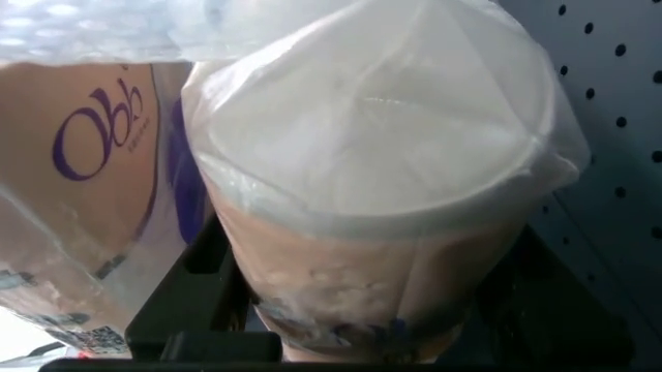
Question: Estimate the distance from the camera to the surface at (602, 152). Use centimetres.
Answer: 18.9cm

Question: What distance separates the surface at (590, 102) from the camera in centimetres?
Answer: 19.8cm

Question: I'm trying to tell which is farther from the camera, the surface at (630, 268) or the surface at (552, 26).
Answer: the surface at (552, 26)

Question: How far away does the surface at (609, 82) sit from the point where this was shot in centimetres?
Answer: 18.8cm

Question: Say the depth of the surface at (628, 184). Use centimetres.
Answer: 17.4cm

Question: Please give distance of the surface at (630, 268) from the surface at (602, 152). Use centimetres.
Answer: 6.2cm

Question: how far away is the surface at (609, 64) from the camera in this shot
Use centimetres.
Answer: 18.8cm

